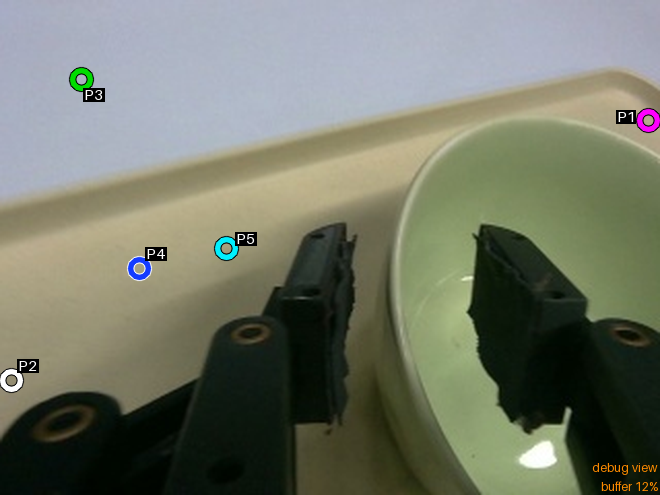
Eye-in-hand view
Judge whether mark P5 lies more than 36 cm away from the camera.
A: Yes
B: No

B: No

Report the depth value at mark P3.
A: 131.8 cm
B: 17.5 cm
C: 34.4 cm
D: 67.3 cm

B: 17.5 cm

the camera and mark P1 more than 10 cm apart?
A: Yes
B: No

A: Yes

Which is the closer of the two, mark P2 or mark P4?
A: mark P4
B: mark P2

B: mark P2

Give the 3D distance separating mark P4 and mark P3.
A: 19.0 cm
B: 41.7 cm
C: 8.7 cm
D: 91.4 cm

C: 8.7 cm

